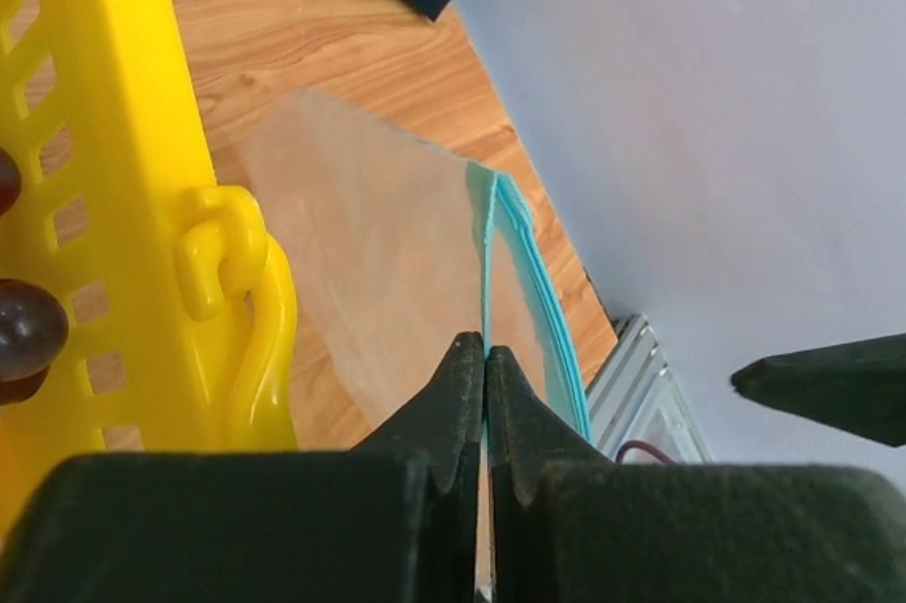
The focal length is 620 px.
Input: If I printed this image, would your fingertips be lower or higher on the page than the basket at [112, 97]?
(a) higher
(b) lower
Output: b
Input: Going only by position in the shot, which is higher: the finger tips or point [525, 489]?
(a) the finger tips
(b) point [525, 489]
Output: a
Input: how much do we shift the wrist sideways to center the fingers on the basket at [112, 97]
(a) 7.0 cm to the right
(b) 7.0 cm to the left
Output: b
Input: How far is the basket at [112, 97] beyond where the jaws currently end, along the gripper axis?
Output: 1.7 cm
